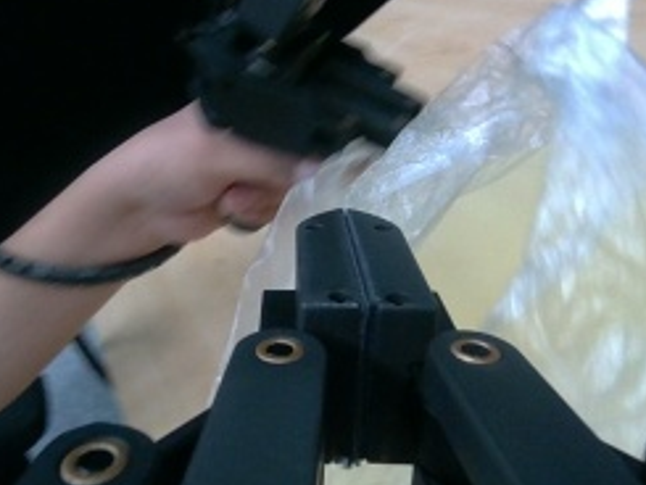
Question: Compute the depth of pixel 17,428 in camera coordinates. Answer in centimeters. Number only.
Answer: 44.4

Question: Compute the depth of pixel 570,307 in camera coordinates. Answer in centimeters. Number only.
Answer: 30.9

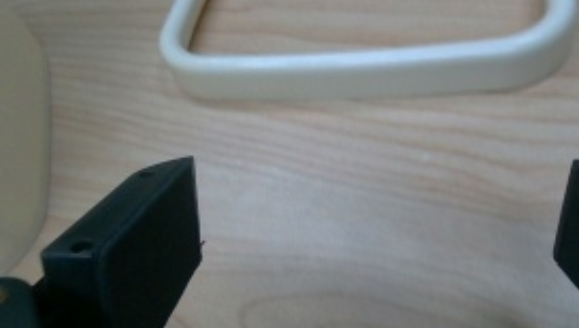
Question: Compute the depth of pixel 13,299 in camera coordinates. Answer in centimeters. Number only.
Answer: 6.4

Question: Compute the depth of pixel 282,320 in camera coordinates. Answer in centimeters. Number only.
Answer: 12.8

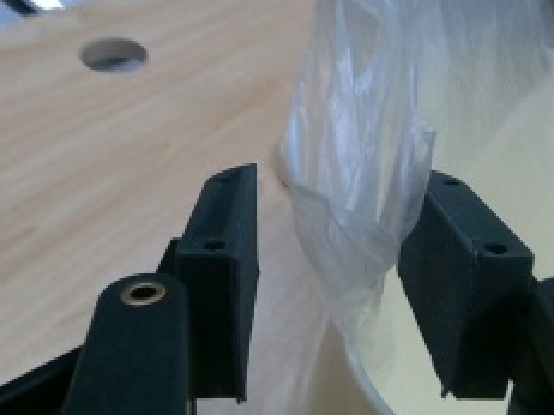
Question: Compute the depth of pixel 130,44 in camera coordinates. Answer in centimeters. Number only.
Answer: 41.6

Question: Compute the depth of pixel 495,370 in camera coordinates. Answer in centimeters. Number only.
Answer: 8.1

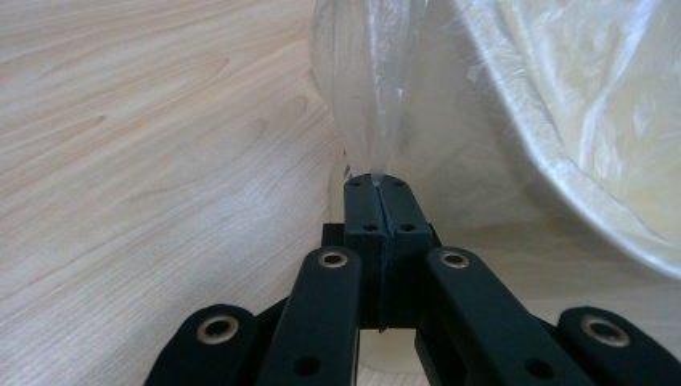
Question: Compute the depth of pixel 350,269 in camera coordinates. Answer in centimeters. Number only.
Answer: 7.2

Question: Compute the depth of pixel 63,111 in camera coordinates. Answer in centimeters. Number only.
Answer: 20.3

